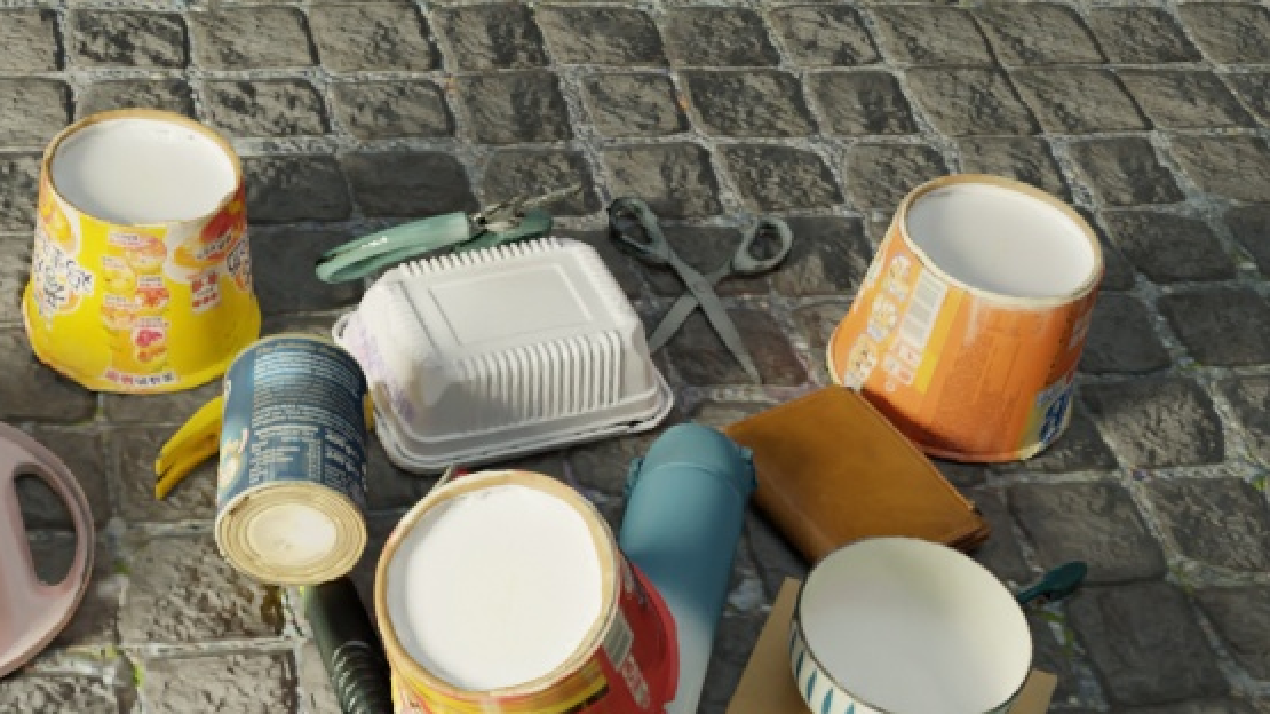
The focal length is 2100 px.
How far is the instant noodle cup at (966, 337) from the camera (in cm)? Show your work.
Opposite edges: (1052, 194), (922, 448)
Actual size across the view ≈ 16.7 cm
Size in the image = √((1052 - 922)² + (448 - 194)²) = 285 px
Depth = focal length × actual size / size in the image = 2100 × 16.7 / 285 = 123.1 cm
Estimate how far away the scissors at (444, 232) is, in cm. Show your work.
Opposite edges: (316, 267), (549, 211)
Actual size across the view ≈ 13.9 cm
Size in the image = √((549 - 316)² + (267 - 211)²) = 240 px
Depth = focal length × actual size / size in the image = 2100 × 13.9 / 240 = 121.6 cm
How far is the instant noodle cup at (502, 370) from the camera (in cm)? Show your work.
Opposite edges: (365, 381), (642, 321)
Actual size across the view ≈ 16.2 cm
Size in the image = √((642 - 365)² + (381 - 321)²) = 283 px
Depth = focal length × actual size / size in the image = 2100 × 16.2 / 283 = 120.2 cm
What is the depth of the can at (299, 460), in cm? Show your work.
Opposite edges: (291, 334), (289, 587)
Actual size across the view ≈ 12.7 cm
Size in the image = √((291 - 289)² + (587 - 334)²) = 253 px
Depth = focal length × actual size / size in the image = 2100 × 12.7 / 253 = 105.4 cm
